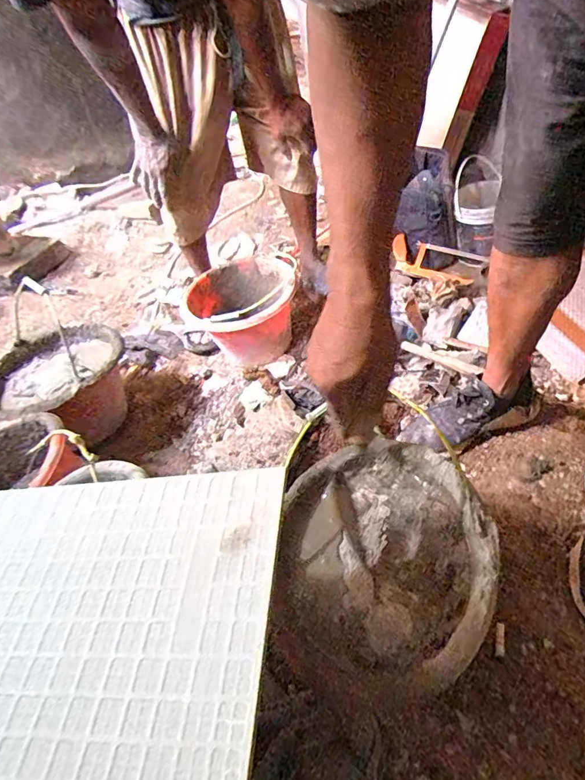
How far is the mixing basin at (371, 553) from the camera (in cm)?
54.7
